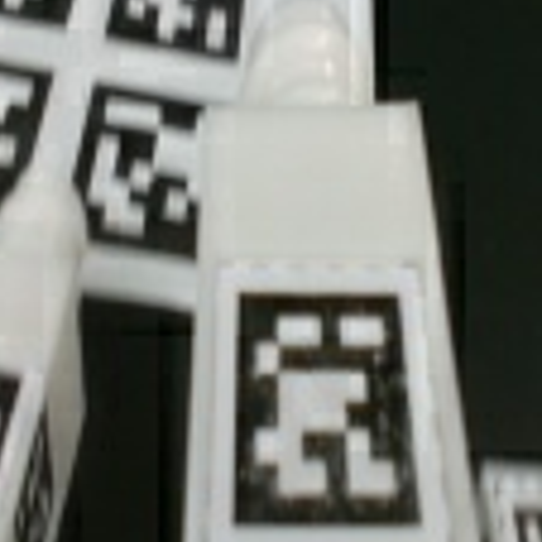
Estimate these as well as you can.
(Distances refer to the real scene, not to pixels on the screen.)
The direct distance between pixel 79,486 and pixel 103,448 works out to 0.9 cm.
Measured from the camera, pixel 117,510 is 18.8 cm away.
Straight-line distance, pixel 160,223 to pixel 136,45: 5.5 cm.
